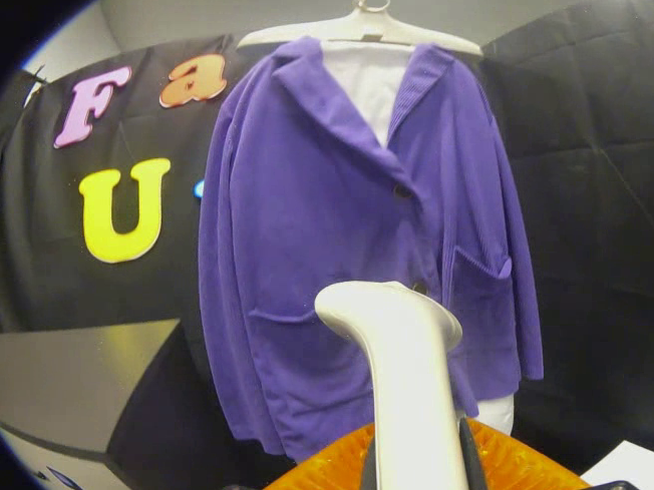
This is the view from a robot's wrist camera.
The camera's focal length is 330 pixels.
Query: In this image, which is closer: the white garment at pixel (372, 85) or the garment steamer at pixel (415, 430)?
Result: The garment steamer is closest.
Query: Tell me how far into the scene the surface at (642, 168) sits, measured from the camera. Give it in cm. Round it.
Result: That's 42 cm.
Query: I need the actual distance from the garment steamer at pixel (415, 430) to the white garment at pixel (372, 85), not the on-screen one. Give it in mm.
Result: Roughly 417 mm in a straight line.
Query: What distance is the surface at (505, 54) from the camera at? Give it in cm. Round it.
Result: It's roughly 83 cm from the lens.
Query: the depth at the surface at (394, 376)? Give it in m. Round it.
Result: Somewhere near 0.12 m.
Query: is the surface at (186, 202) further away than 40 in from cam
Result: no
